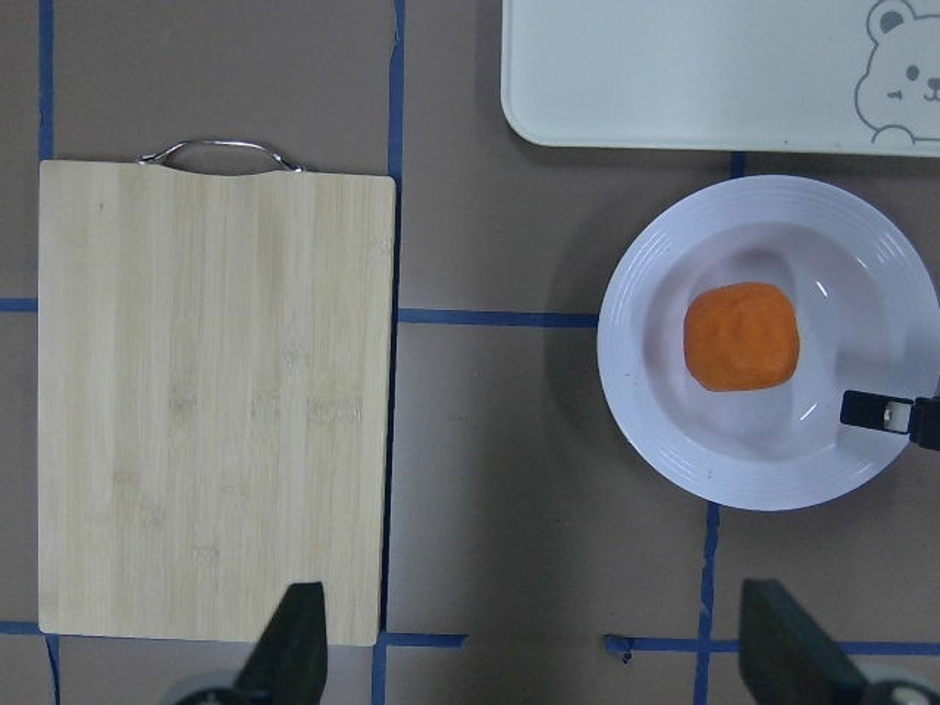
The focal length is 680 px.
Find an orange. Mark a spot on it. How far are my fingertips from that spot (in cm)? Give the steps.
Where the fingertips would meet: at (526, 598), depth ≈ 16.0 cm
Orange: at (742, 337), depth ≈ 44.0 cm
Ahead = object depth - fingertip depth = 44.0 - 16.0 = 28.0 cm
Right of the fingertips ≈ 16.0 cm
Down from the fingertips ≈ -6.8 cm
Total distance = √(ahead² + right² + down²) = √(28.0² + 16.0² + (-6.8)²) = 33.0 cm
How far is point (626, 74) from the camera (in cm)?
46.8
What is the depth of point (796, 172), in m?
0.479
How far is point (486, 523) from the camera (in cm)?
49.4
